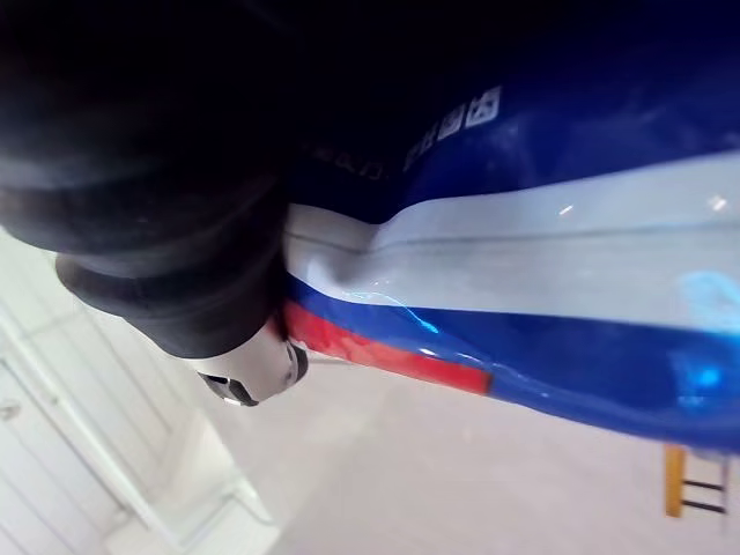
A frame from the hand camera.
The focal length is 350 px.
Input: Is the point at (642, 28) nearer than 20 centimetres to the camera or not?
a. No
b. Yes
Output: b. Yes
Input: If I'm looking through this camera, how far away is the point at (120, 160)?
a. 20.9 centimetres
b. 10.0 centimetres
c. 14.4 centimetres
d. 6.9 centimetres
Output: d. 6.9 centimetres
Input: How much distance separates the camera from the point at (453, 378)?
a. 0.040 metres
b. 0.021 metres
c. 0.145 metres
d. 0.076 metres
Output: d. 0.076 metres
